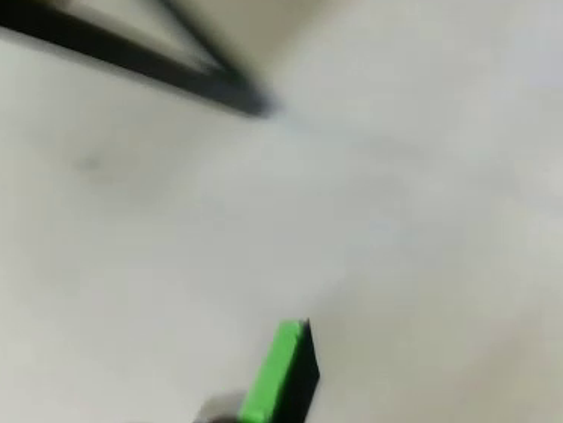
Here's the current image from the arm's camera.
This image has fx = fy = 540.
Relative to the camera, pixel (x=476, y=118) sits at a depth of 9 inches.
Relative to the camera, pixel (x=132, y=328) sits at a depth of 9 inches.
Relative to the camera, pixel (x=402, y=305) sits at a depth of 9 inches.
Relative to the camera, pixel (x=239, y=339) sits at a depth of 9 inches.
